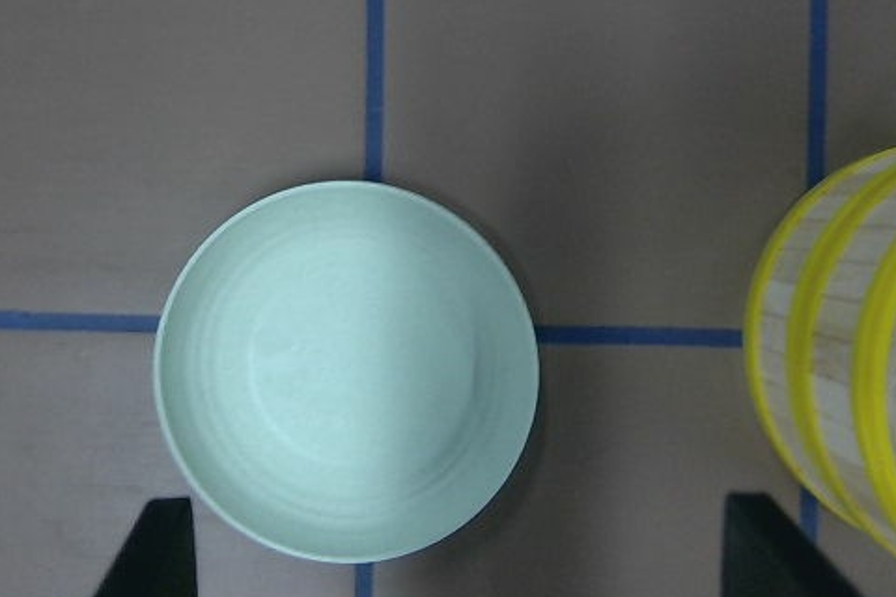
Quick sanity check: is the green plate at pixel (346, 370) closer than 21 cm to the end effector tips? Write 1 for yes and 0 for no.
0
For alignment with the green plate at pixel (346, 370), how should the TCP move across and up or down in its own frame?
left: 3.5 cm; down: 7.1 cm
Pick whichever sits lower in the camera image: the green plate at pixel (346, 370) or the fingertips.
the fingertips
